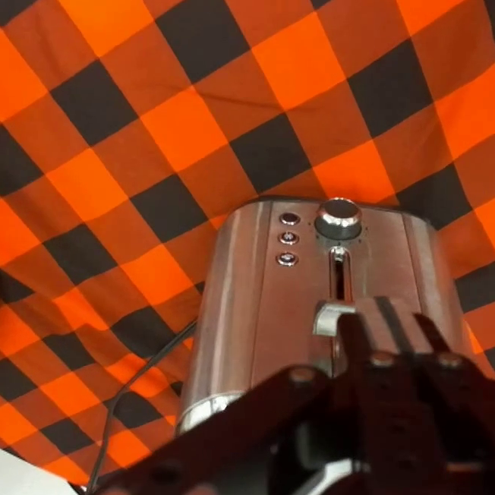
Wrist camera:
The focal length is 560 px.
required jaw opening for the round knob at pixel <338, 213> = 2.5 centimeters
the round knob at pixel <338, 213> depth (from camera) = 33.1 centimeters
